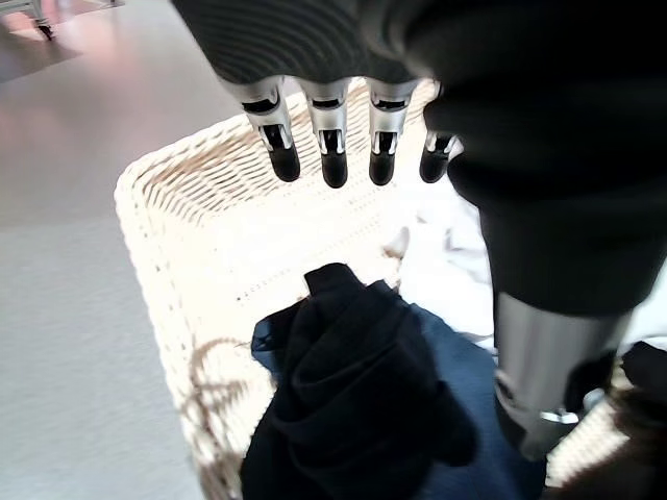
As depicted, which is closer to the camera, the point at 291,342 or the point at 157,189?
the point at 291,342

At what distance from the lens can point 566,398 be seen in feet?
0.23

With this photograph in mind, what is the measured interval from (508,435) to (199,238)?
25.4cm

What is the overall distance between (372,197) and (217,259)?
0.499 feet

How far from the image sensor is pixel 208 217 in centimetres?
27.7

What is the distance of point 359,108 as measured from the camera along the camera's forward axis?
12.74 inches

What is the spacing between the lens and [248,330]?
9.31 inches

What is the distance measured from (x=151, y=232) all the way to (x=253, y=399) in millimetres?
151

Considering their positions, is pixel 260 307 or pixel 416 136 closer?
pixel 260 307

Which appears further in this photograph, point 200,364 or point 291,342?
point 200,364

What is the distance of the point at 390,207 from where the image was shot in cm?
29.5

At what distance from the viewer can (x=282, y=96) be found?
100 mm

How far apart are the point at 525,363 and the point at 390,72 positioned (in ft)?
0.25

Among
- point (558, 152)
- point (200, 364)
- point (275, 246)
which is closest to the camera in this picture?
point (558, 152)

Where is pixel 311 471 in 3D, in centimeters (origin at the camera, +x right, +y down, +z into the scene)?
(-1.1, 7.8, 10.9)

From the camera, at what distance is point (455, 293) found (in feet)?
0.83

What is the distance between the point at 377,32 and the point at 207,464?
0.21m

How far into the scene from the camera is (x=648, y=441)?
0.586ft

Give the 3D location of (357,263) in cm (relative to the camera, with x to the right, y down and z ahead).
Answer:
(1.3, 1.1, 26.7)

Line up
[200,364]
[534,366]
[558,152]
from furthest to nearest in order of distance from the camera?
[200,364]
[534,366]
[558,152]

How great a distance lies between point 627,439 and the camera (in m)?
0.20

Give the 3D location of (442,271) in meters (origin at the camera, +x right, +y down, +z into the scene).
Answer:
(0.085, 0.018, 0.263)

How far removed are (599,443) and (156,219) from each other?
1.180ft
